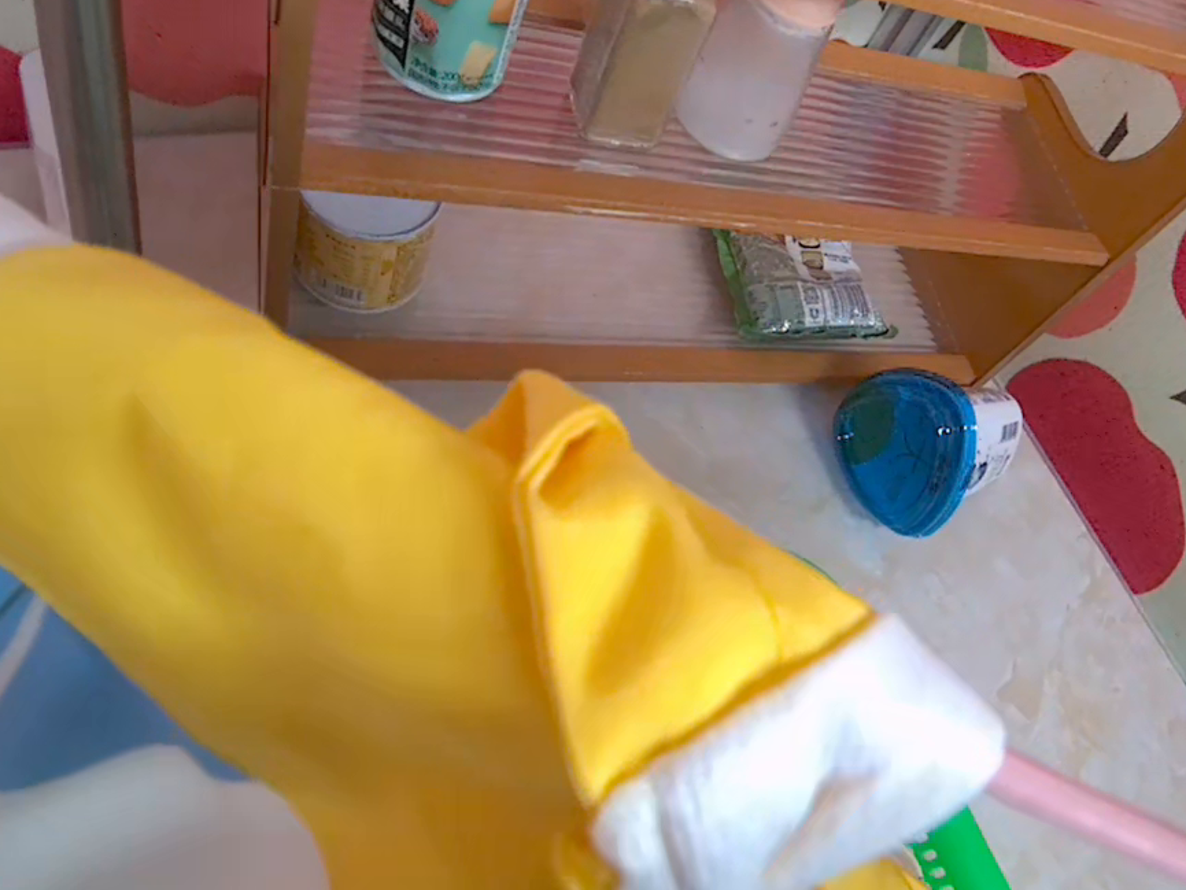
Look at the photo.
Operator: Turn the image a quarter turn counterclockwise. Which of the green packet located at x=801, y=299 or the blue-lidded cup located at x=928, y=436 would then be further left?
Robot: the green packet
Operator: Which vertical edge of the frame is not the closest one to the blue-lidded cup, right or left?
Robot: left
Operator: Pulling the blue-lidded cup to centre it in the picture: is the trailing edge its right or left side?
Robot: right
